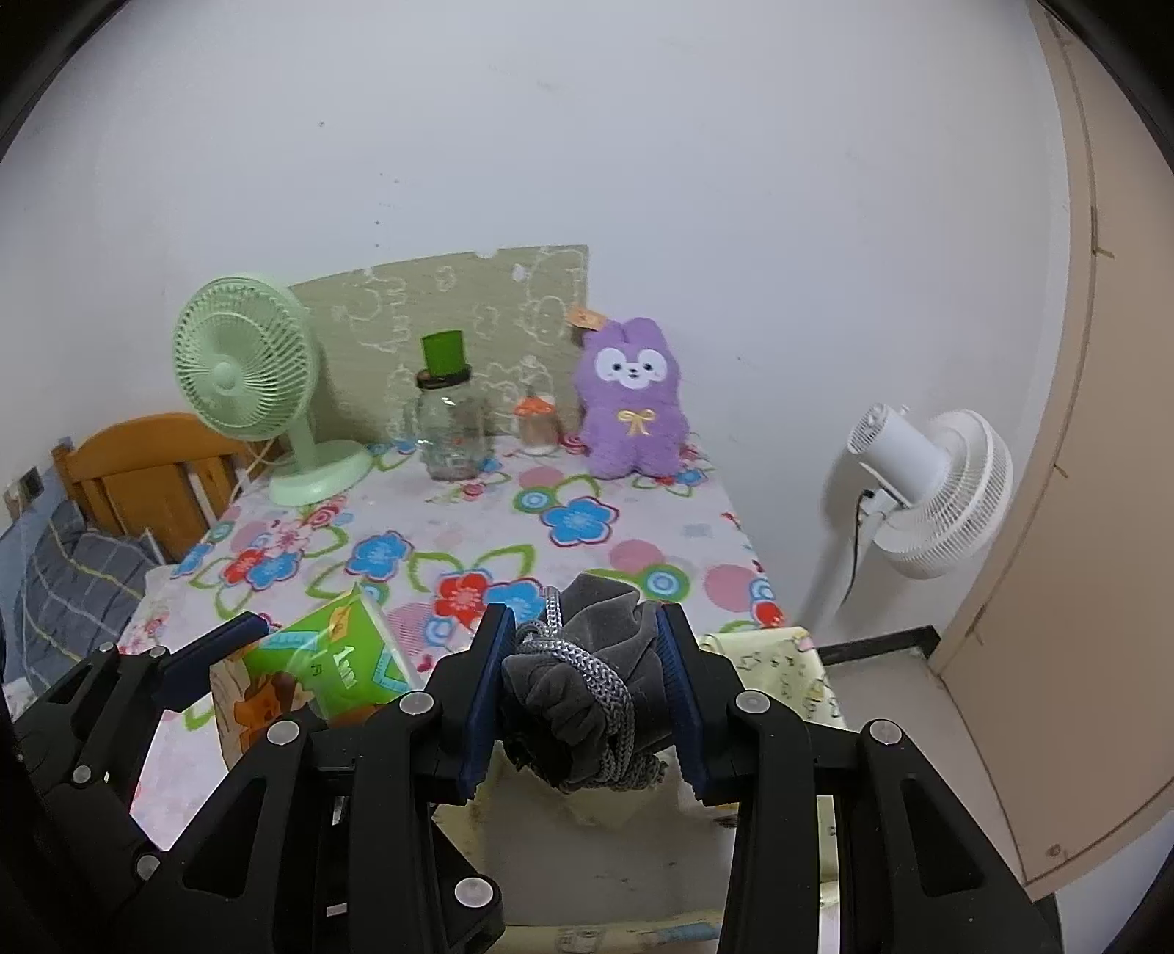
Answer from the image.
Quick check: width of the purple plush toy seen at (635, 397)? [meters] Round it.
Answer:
0.13m
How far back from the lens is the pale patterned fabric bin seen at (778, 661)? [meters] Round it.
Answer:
0.23m
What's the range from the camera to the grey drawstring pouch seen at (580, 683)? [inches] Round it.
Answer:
4in
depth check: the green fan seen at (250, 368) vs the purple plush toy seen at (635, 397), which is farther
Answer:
the purple plush toy
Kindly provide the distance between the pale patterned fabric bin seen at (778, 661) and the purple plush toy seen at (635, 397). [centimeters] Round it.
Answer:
38cm
